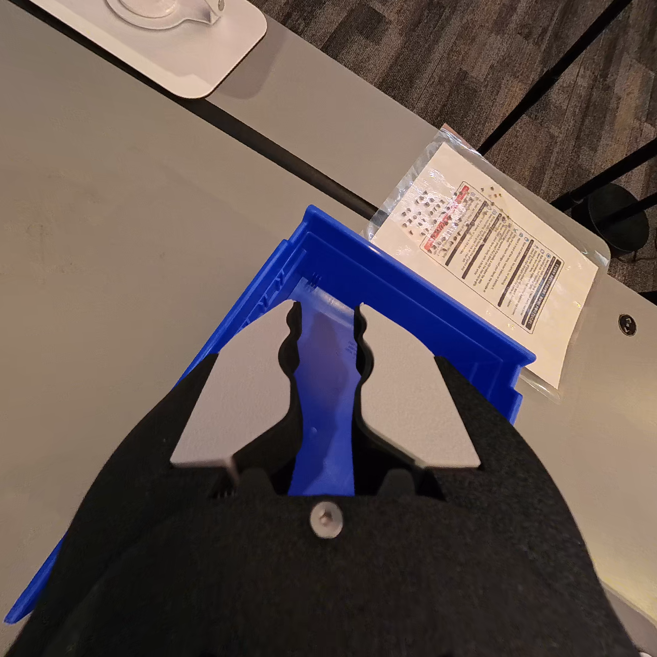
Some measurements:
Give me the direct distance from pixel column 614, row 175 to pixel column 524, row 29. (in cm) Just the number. 191.5
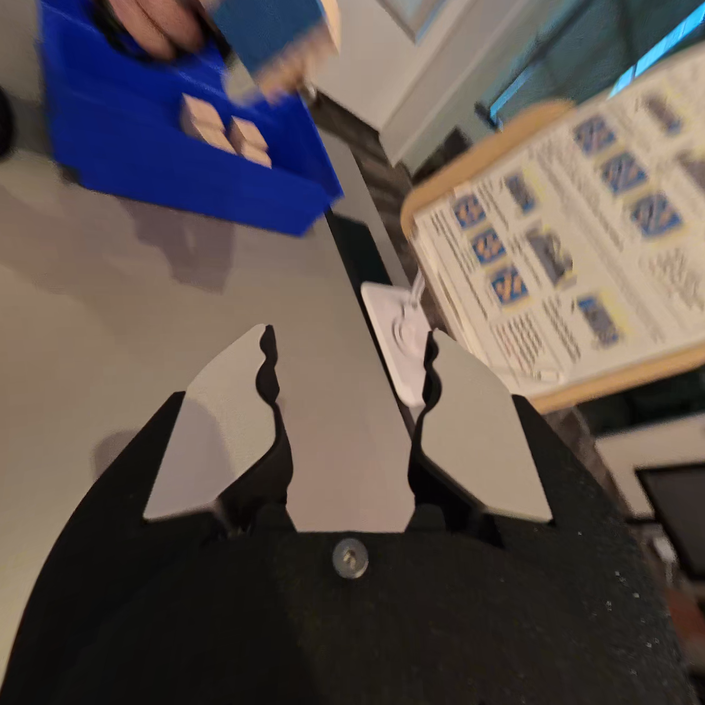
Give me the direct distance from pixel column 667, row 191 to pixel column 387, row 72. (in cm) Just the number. 335.4
